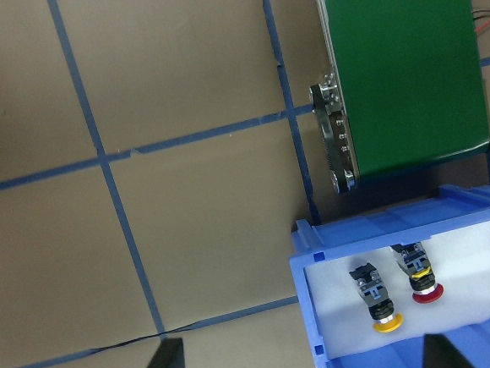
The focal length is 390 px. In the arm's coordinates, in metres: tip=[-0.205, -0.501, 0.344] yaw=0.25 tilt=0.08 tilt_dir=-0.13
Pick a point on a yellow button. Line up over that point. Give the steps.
Yellow button: at (378, 304)
Going straight down, the gripper lands at: (263, 210)
Offset right in the image ≈ 0.134 m
Offset up in the image ≈ -0.107 m
Image right, in the arm's axes = (cos(yaw), sin(yaw)) = (cos(0.25), sin(0.25)) = (0.969, 0.247)
Image up, in the arm's axes = (-sin(yaw), cos(yaw)) = (-0.247, 0.969)
Move = offset right × image right + offset up × image up = 0.134 × (0.969, 0.247) + (-0.107) × (-0.247, 0.969) = (0.156, -0.071) m
Target = tip + move = (-0.205, -0.501) + (0.156, -0.071) = (-0.049, -0.572) m
Distance to move = √(0.156² + (-0.071)²) = 0.171 m
Lined up before the move (within 0.02 m)? 0.171 ≥ 0.02, so no
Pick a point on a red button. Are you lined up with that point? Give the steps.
Red button: at (417, 274)
Going straight down, the gripper lands at: (263, 210)
Offset right in the image ≈ 0.178 m
Offset up in the image ≈ -0.070 m
Image right, in the arm's axes = (cos(yaw), sin(yaw)) = (cos(0.25), sin(0.25)) = (0.969, 0.247)
Image up, in the arm's axes = (-sin(yaw), cos(yaw)) = (-0.247, 0.969)
Move = offset right × image right + offset up × image up = 0.178 × (0.969, 0.247) + (-0.070) × (-0.247, 0.969) = (0.190, -0.024) m
Target = tip + move = (-0.205, -0.501) + (0.190, -0.024) = (-0.015, -0.525) m
Distance to move = √(0.190² + (-0.024)²) = 0.192 m
Lined up (within 0.02 m)? 0.192 ≥ 0.02, so no
